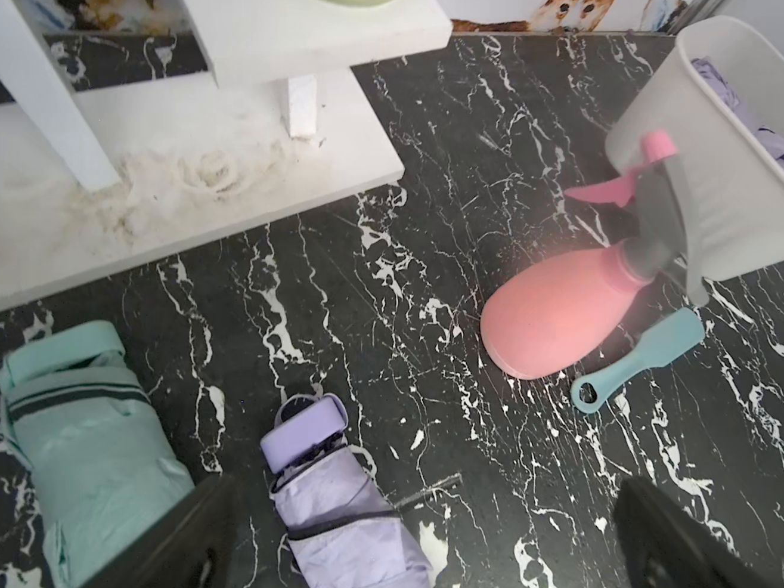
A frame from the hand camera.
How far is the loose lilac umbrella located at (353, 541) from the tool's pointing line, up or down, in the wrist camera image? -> 14.5 centimetres down
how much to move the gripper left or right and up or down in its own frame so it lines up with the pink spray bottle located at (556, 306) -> 8.7 centimetres to the right, 5.6 centimetres down
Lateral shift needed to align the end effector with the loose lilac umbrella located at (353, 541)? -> 4.4 centimetres to the left
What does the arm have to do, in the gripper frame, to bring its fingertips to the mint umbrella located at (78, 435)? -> 18.9 centimetres to the left, 8.4 centimetres down, 9.3 centimetres forward
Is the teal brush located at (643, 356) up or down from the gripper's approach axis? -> down
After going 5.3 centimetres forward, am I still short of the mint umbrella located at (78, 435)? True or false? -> true
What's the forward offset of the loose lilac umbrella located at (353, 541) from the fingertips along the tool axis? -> about 7.7 centimetres
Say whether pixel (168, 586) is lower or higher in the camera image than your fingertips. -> lower
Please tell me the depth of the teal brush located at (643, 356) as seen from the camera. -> about 38.1 centimetres
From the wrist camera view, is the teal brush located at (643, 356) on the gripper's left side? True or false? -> false
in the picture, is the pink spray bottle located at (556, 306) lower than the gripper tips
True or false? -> false
